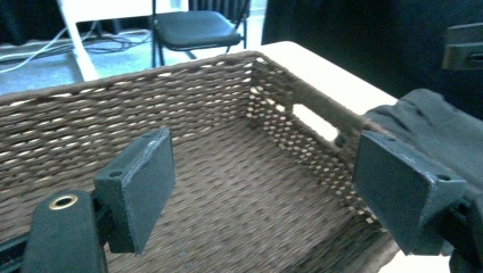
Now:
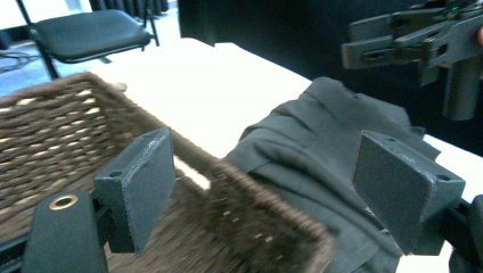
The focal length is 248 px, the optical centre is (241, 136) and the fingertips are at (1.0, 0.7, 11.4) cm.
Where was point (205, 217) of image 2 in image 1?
[317, 176]
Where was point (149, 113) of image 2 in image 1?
[307, 83]
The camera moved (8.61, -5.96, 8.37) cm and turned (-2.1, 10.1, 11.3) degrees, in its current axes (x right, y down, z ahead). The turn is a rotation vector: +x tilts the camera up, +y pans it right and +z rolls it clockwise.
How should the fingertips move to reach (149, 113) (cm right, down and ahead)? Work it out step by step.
Same point in image 1: (307, 83)
Lens distortion: small
Without the rotation = (307, 83) rotated by (2.1, -10.1, -11.3) degrees = (250, 68)
Parallax in x = 250 - 149 = 101 px
Pixels from centre = 250 - 241 = 9 px
Depth = (focal length * move right - pixels from centre * move ahead) / parallax = (248 * 8.61 - 9 * 8.37) / 101 = (2135.28 - 75.33) / 101 = 2059.95 / 101 = 20.4 cm
Right of the camera = (x - centre x) * depth / focal length = (149 - 241) * 20.4 / 248 = -7.6 cm
Down from the camera = (y - centre y) * depth / focal length = (113 - 136) * 20.4 / 248 = -1.9 cm
Offset = (right, down, depth) - fingertips = (-7.6, -1.9, 20.4) - (1.0, 0.7, 11.4) = (-8.6, -2.6, 9.0) cm
Between the fingers? no
